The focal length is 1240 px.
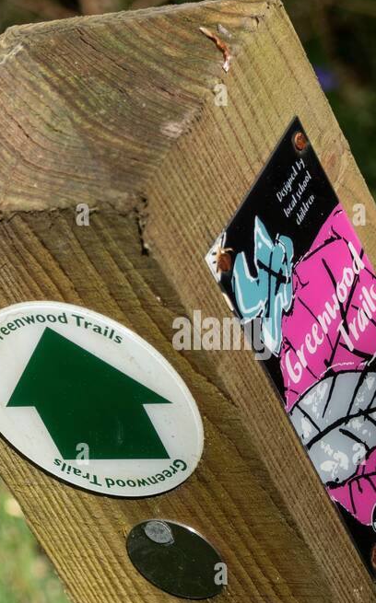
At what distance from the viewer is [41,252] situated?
928 millimetres

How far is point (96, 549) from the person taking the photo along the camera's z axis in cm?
109

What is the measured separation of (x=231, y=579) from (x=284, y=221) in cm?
30

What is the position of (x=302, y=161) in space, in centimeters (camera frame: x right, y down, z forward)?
(10, -12, 104)

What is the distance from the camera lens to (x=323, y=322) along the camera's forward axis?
1007 millimetres

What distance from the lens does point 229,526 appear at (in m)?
1.00

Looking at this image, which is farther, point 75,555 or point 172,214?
point 75,555

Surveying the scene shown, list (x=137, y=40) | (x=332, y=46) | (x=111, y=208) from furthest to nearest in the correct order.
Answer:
1. (x=332, y=46)
2. (x=137, y=40)
3. (x=111, y=208)

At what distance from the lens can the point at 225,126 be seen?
956 millimetres

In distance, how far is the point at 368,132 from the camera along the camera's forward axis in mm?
3168

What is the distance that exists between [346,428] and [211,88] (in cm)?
30

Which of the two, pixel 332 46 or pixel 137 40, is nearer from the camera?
pixel 137 40

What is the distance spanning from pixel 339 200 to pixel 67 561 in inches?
16.0

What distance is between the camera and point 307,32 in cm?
344

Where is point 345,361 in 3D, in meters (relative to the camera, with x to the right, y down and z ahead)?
(0.13, 0.05, 1.03)

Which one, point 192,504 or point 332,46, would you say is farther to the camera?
point 332,46

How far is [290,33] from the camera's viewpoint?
1.08 metres

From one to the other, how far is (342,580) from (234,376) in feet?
0.74

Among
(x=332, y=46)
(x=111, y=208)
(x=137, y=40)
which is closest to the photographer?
(x=111, y=208)

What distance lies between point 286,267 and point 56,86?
0.77ft

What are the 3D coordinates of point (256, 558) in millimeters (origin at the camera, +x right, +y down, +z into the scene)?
(56, 211, 1009)

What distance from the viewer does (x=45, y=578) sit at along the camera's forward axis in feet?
8.06
